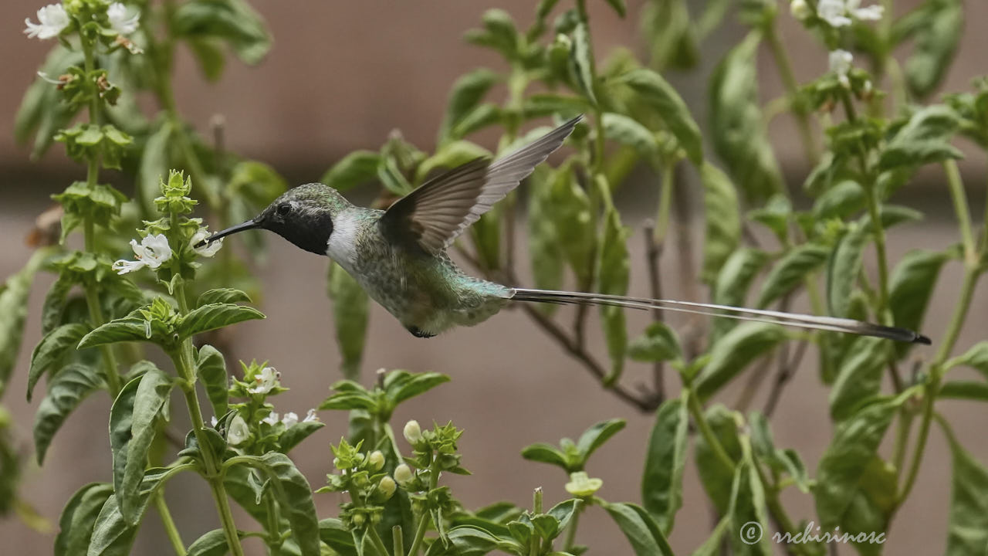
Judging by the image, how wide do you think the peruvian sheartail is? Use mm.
31
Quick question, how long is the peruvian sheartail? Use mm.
130
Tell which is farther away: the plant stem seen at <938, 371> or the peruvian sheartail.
plant stem
